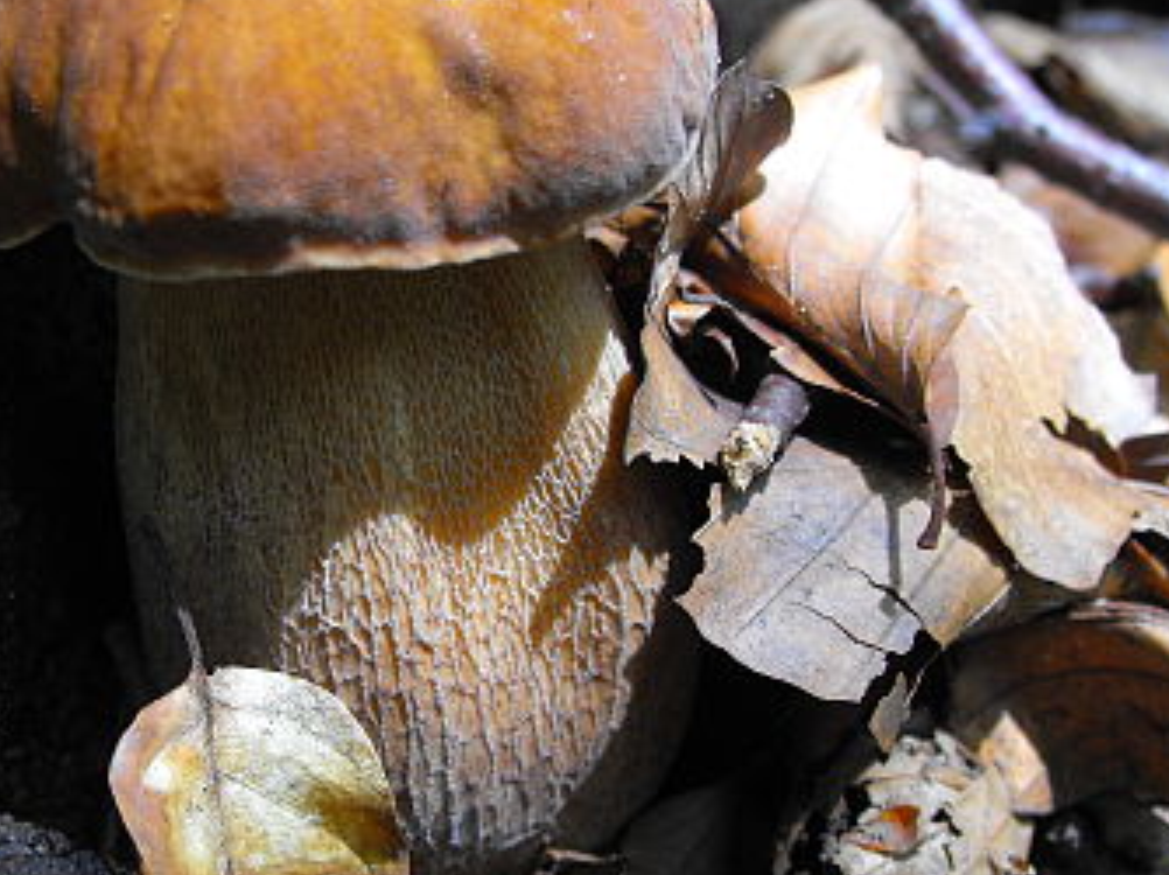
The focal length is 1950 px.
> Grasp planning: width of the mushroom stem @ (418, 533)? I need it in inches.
~2.6 in
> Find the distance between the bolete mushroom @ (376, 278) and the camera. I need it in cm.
~21.8 cm
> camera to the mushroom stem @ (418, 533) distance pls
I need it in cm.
~22.5 cm
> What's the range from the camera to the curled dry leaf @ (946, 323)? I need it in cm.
~23.4 cm
